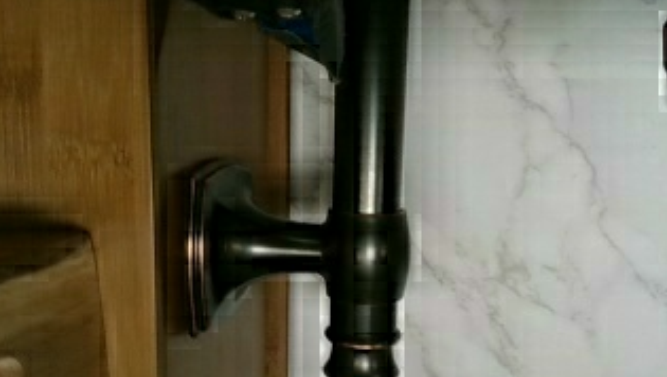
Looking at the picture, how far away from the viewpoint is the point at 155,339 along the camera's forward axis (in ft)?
0.552

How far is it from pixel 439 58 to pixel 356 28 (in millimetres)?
87

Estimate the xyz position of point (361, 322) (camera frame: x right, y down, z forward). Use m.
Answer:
(0.008, 0.041, 0.198)

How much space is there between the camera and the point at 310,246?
7.93 inches

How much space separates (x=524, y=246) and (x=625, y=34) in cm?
9.2

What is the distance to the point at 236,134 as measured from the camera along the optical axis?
228 mm

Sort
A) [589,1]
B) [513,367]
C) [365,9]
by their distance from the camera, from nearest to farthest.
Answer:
[365,9] → [589,1] → [513,367]

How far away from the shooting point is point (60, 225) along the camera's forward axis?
0.165 m

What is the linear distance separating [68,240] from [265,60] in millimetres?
119

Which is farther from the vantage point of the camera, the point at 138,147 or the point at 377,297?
the point at 377,297

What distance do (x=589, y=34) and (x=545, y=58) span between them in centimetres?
1.9

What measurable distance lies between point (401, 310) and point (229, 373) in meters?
0.082

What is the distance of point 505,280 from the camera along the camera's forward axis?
0.889 feet

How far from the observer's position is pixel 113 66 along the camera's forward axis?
0.158m

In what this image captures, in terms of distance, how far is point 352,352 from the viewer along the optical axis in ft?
0.655

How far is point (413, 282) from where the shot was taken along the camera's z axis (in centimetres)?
27.9

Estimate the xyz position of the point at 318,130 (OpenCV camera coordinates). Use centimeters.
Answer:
(-0.6, -2.5, 28.2)

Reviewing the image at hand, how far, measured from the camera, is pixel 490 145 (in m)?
0.266

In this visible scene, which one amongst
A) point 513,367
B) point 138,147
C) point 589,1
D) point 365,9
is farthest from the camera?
point 513,367

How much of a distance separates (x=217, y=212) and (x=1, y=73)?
66mm

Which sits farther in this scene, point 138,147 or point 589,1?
point 589,1

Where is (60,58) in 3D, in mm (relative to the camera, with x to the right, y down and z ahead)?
(-64, -31, 159)

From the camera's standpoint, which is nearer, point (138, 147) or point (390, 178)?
point (138, 147)
